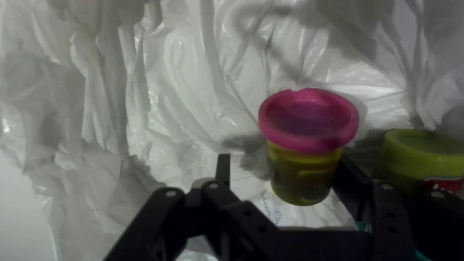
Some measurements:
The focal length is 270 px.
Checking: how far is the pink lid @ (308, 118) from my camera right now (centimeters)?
14.5cm
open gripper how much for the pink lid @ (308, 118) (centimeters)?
4.8cm
